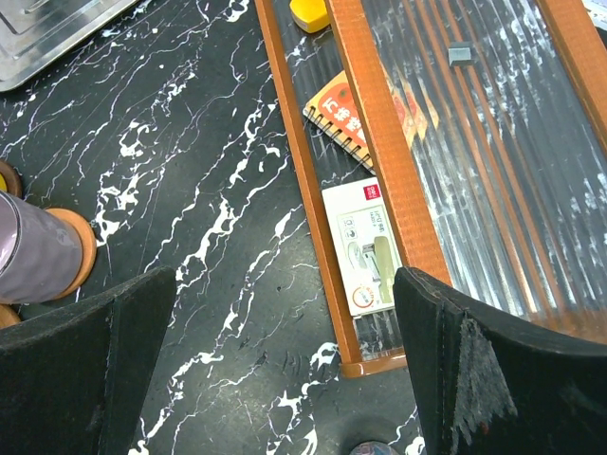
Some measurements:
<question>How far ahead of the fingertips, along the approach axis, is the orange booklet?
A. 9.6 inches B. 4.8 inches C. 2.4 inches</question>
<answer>A. 9.6 inches</answer>
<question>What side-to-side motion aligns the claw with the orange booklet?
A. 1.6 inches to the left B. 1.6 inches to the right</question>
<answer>B. 1.6 inches to the right</answer>
